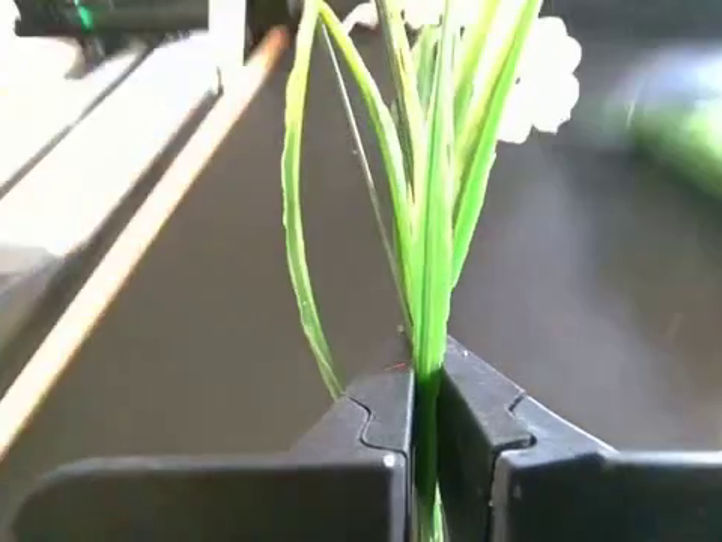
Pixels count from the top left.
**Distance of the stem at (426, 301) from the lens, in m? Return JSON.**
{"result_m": 0.096}

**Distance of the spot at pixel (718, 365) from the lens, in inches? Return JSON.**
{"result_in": 7.3}

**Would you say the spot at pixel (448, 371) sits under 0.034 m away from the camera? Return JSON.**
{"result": false}

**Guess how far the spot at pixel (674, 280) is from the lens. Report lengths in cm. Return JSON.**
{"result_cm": 21.5}

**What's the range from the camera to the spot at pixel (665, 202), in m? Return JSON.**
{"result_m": 0.251}

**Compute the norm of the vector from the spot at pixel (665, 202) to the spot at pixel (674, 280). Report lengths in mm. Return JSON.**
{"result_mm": 57}

